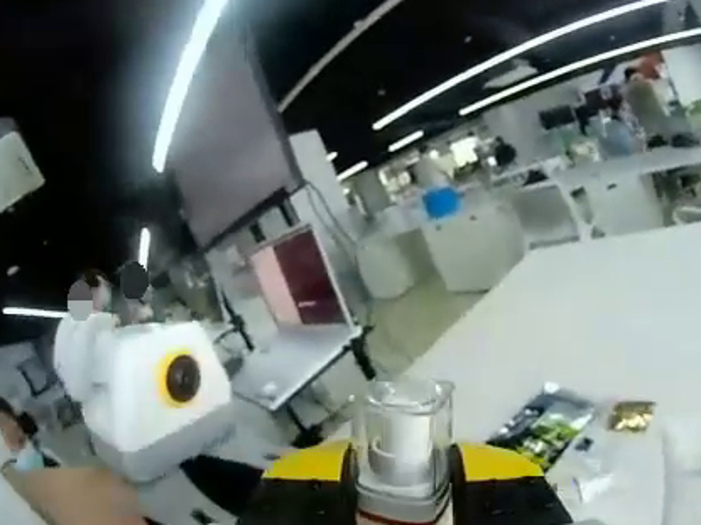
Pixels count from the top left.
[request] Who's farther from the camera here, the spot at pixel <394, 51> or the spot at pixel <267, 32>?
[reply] the spot at pixel <394, 51>
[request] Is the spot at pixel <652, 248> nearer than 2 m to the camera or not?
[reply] yes
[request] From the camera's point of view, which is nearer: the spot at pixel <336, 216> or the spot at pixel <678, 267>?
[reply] the spot at pixel <678, 267>
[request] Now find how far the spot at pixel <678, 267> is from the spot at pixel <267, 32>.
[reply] 3.21 m
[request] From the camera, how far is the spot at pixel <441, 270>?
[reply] 3.19 m
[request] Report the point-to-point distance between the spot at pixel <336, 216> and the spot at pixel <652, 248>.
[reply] 4.10 m
